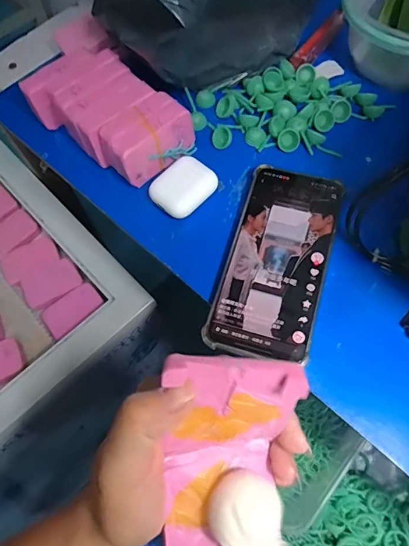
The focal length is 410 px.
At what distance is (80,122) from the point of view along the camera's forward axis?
34.1 cm

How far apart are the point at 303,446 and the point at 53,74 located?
0.354m

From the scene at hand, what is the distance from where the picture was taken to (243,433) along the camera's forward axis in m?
0.218

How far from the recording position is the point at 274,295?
0.303 meters

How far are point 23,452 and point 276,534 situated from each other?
37.8cm

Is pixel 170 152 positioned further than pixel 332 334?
Yes

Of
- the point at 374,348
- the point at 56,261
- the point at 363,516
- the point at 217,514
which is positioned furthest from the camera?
the point at 56,261

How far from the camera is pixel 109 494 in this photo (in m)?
0.182

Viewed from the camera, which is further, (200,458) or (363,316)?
(363,316)

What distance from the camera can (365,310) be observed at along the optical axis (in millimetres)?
306

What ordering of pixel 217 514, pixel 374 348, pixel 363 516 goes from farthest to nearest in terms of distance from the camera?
pixel 363 516
pixel 374 348
pixel 217 514

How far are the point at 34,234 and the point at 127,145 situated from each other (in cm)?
29.5

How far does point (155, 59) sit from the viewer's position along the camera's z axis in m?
0.335

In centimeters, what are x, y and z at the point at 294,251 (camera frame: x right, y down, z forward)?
(7.0, -1.7, 31.4)

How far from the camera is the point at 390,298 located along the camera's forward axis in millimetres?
308

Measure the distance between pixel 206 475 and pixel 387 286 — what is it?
0.637ft

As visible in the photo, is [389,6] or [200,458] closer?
[200,458]

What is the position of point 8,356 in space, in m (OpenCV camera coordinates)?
(-0.230, 0.099, 0.487)

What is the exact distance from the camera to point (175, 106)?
13.35 inches

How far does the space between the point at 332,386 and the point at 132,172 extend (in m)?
0.230

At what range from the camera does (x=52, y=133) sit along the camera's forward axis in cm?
39.7

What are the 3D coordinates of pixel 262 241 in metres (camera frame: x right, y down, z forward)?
(0.046, -0.025, 0.320)

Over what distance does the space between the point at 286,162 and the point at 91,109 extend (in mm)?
174
